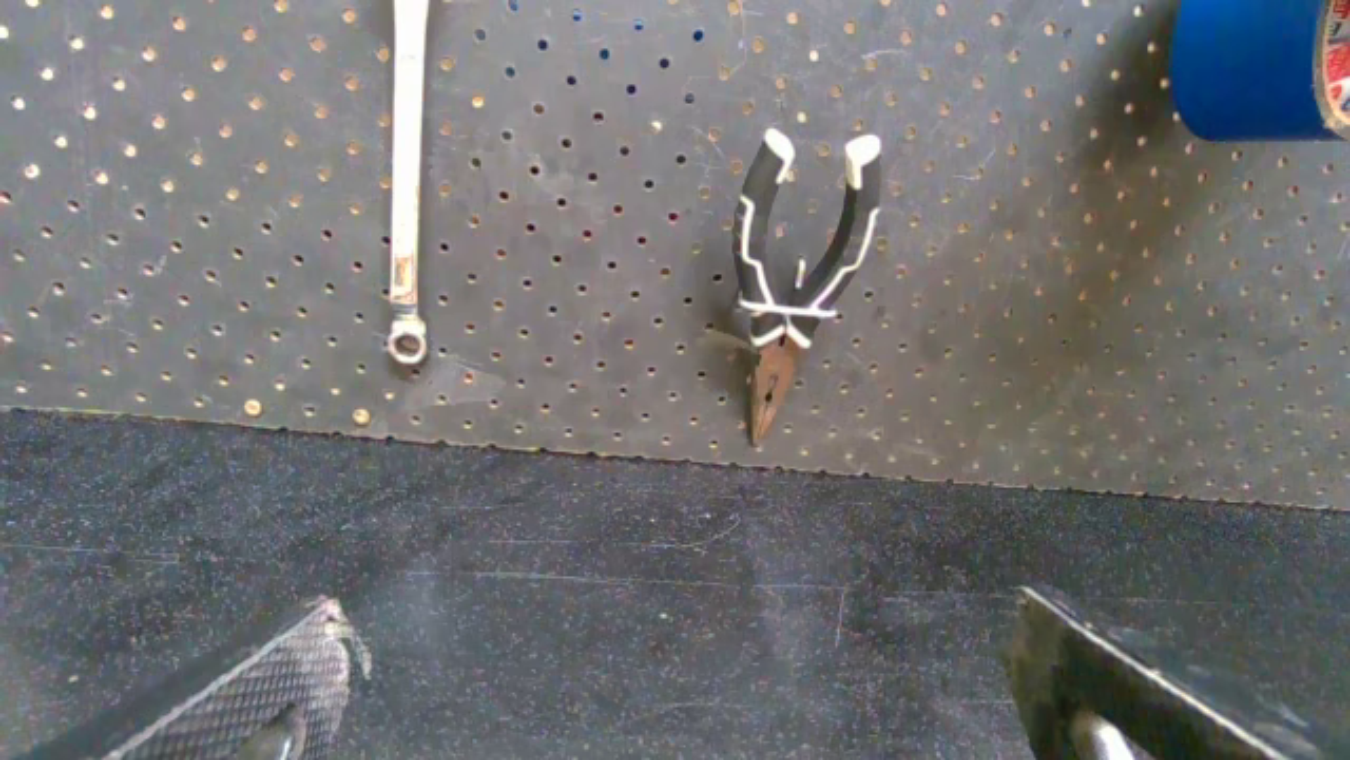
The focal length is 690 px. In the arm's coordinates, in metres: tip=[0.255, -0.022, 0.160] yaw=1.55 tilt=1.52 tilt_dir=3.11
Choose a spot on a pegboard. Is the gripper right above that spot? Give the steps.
Pegboard: pixel (1085, 336)
Spot straight below the gripper: below the picture
Error right in the picture: about 0.229 m
Error up in the picture: about 0.267 m
Picture right, in the arm's axes = (cos(yaw), sin(yaw)) = (cos(1.55), sin(1.55)) = (0.021, 1.000)
Picture up, in the arm's axes = (-sin(yaw), cos(yaw)) = (-1.000, 0.021)
Move = error right * picture right + error up * picture up = 0.229 * (0.021, 1.000) + 0.267 * (-1.000, 0.021) = (-0.262, 0.235) m
New position = tip + move = (0.255, -0.022) + (-0.262, 0.235) = (-0.007, 0.213) m
Length of the move = sqrt((-0.262)^2 + 0.235^2) = 0.352 m
Lined up (within 0.02 m)? 0.352 >= 0.02, so no
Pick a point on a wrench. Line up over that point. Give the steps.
Wrench: pixel (406, 70)
Spot straight below the gripper: below the picture
Error right in the picture: about -0.123 m
Error up in the picture: about 0.245 m
Picture right, in the arm's axes = (cos(yaw), sin(yaw)) = (cos(1.55), sin(1.55)) = (0.021, 1.000)
Picture up, in the arm's axes = (-sin(yaw), cos(yaw)) = (-1.000, 0.021)
Move = error right * picture right + error up * picture up = -0.123 * (0.021, 1.000) + 0.245 * (-1.000, 0.021) = (-0.248, -0.118) m
New position = tip + move = (0.255, -0.022) + (-0.248, -0.118) = (0.007, -0.140) m
Length of the move = sqrt((-0.248)^2 + (-0.118)^2) = 0.275 m
Already lined up (within 0.02 m)? 0.275 >= 0.02, so no
